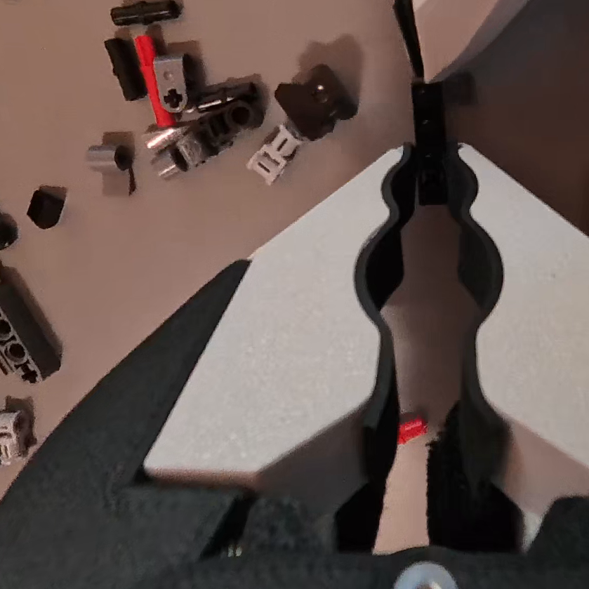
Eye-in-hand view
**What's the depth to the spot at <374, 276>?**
approximately 10.0 cm

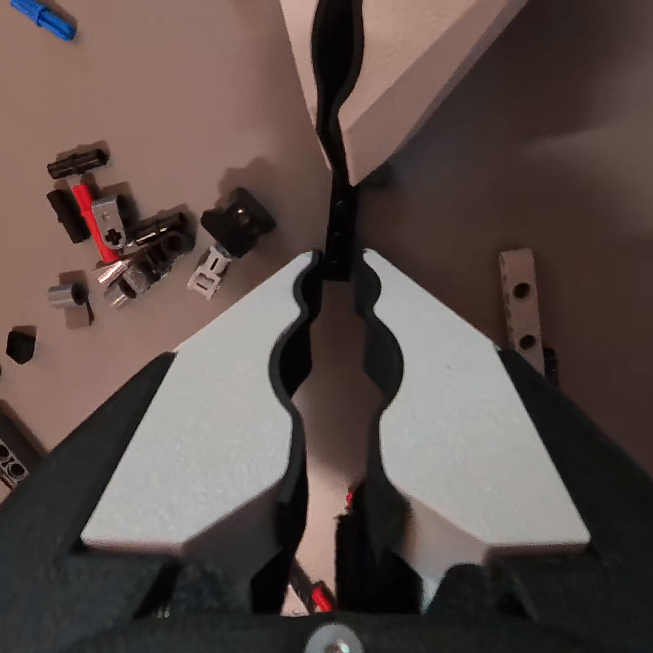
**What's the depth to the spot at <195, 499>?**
approximately 7.0 cm

